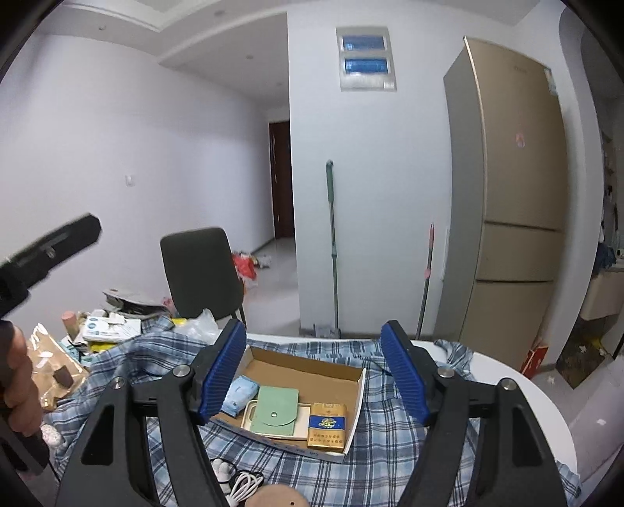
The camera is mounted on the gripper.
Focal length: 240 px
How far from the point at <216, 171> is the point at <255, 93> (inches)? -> roughly 56.6 inches
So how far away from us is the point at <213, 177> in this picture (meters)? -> roughly 2.527 meters
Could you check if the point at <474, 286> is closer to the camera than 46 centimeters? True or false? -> false
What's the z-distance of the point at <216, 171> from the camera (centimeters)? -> roughly 257.0 centimeters
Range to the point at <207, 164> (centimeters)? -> roughly 237.4 centimeters
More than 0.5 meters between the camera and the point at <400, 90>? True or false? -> true
